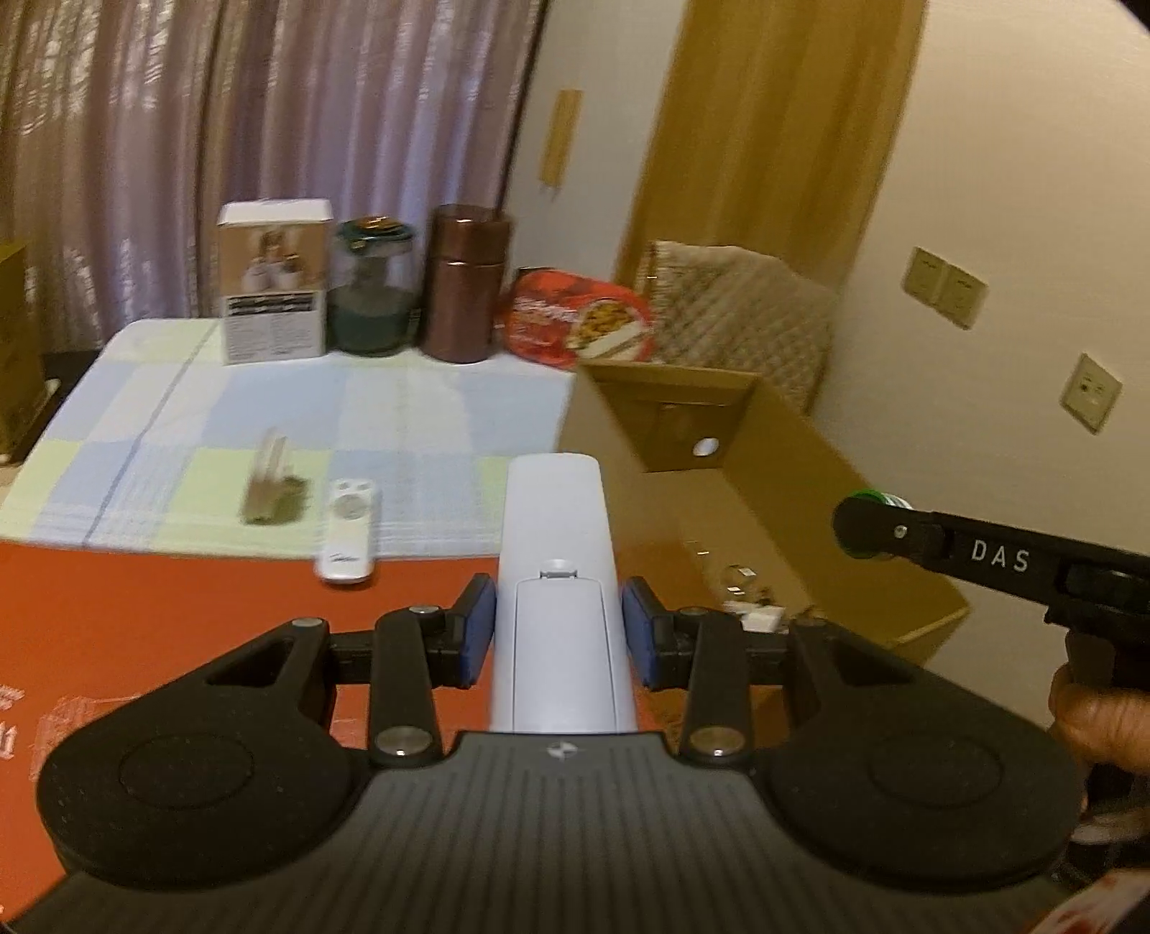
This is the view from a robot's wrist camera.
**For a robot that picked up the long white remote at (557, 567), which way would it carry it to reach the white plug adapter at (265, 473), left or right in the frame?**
Left

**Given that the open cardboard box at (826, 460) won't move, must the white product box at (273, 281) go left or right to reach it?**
Right

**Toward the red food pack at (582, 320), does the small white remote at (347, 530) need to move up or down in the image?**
Up

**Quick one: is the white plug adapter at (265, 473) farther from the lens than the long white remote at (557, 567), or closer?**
Farther

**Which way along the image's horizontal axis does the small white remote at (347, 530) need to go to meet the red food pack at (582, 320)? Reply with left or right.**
Right

